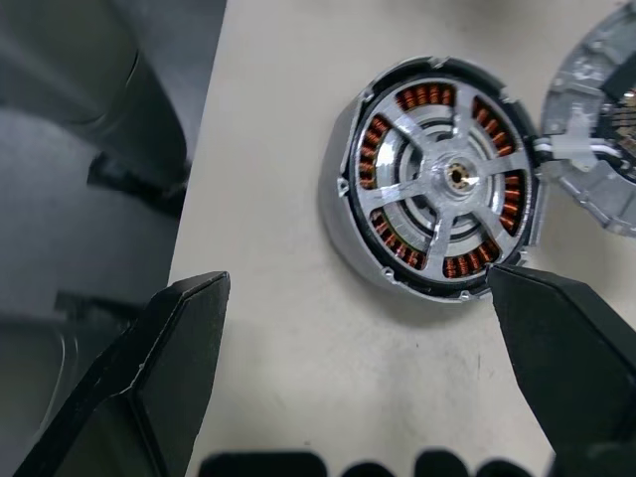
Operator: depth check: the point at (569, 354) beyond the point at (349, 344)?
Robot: No.
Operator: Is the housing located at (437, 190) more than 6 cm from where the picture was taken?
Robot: Yes.
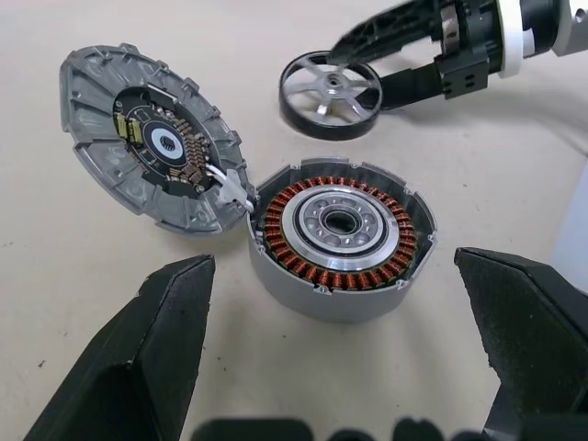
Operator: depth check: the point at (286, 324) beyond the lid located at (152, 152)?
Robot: Yes.
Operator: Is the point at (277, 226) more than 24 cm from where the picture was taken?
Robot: No.
